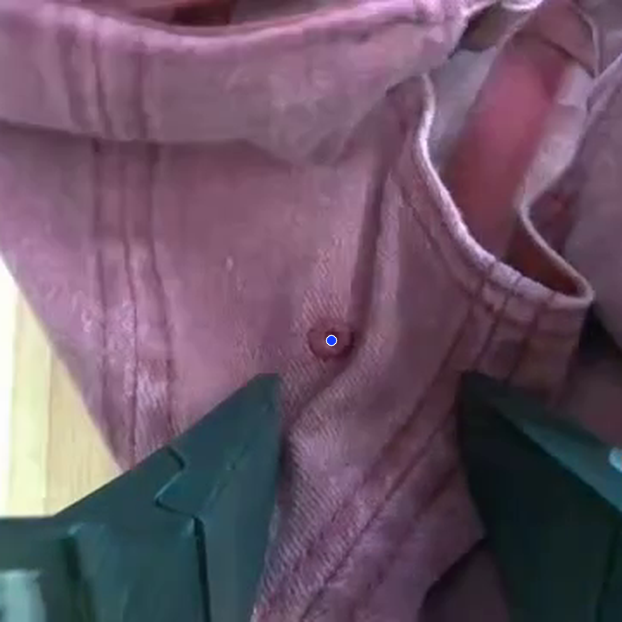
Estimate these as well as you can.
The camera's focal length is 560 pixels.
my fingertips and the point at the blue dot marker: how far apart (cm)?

approx. 1.7 centimeters

